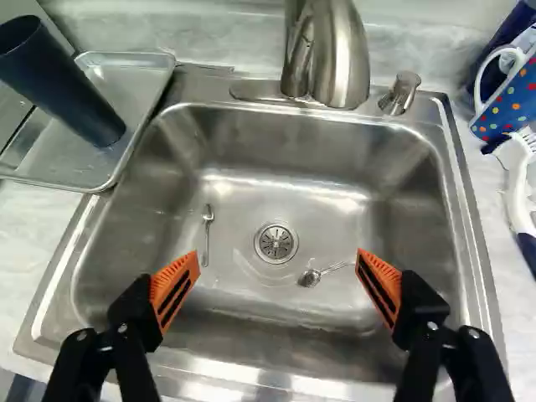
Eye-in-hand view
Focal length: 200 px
[request] Is the measured width of the drain above 25 centimeters? True or false?
[reply] False.
[request] i want the drain at (275, 242) where the faucet at (339, 50) is. how far left/right, up/down and forward/back in camera terms? Give it in cm.
[reply] 5 right; 21 up; 36 back
